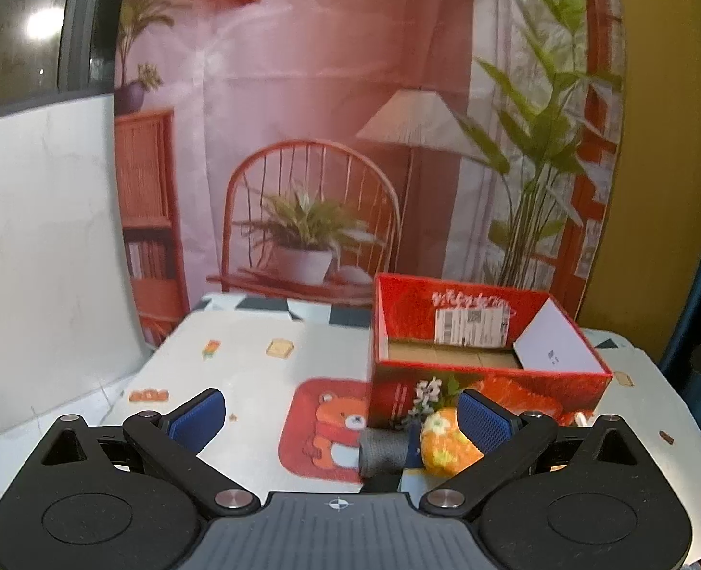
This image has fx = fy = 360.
checking depth order, the white tablecloth at (250, 368) or the white wall at (33, 247) nearer the camera?
=> The white tablecloth.
I'd like the distance from the camera to the grey rolled cloth at (383, 453). In cm, please.
=> Approximately 34.9 cm.
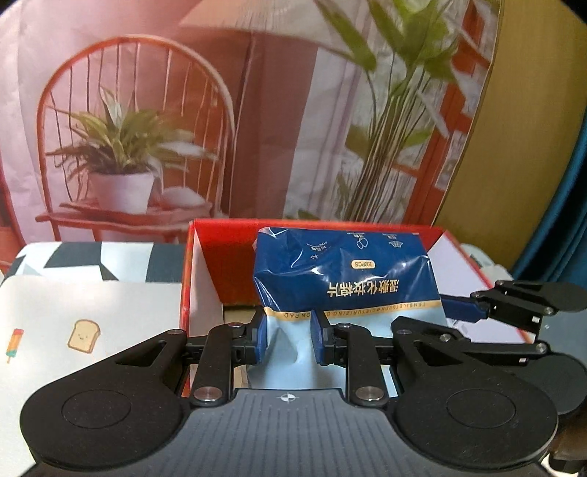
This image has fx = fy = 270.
checking depth order, point (311, 283) or point (360, 36) nearer the camera?
=> Point (311, 283).
I'd like the distance from the camera to the blue cotton-pad pack at (345, 272). In cm, please.
=> Approximately 15.9 cm.
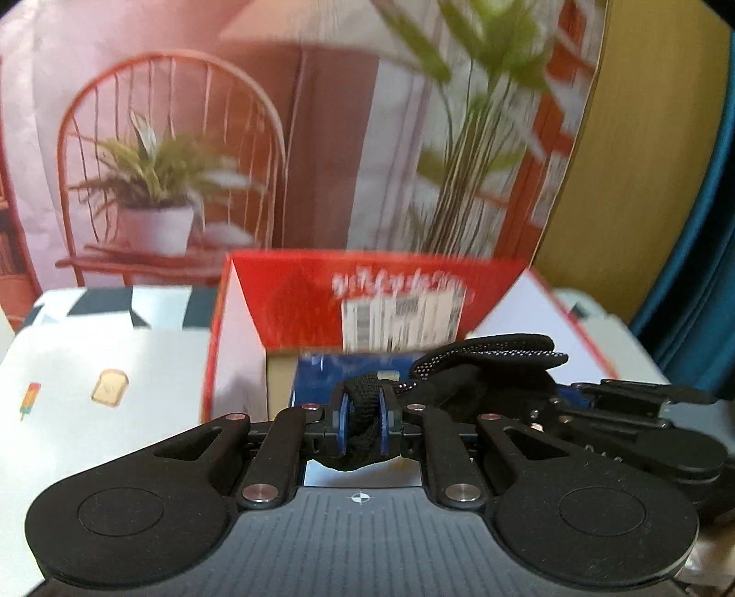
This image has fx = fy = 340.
checking depth order, the white tablecloth at (92, 349) or point (617, 356) nearer the camera?
=> The white tablecloth at (92, 349).
I'd like the distance from the camera to the open red strawberry box at (285, 312). In cm, please.
=> Approximately 31.4 cm.
